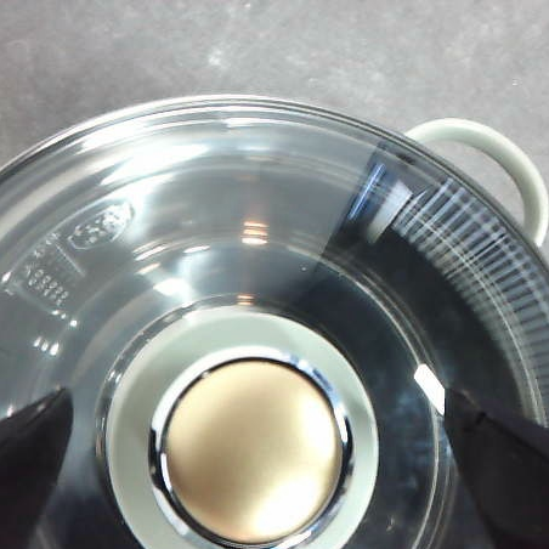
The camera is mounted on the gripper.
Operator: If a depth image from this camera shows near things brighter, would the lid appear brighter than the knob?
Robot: no
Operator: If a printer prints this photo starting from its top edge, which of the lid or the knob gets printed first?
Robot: the lid
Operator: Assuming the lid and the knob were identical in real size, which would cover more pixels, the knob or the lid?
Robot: the knob
